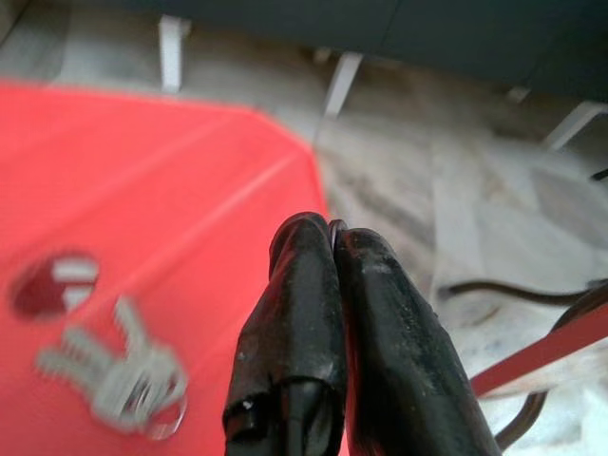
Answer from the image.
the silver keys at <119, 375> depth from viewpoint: 13.0 cm.
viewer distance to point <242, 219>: 19.0 cm.
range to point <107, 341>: 13.7 cm.
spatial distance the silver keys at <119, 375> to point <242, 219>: 8.7 cm.
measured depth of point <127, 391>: 12.8 cm.
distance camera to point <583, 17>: 79.0 cm.
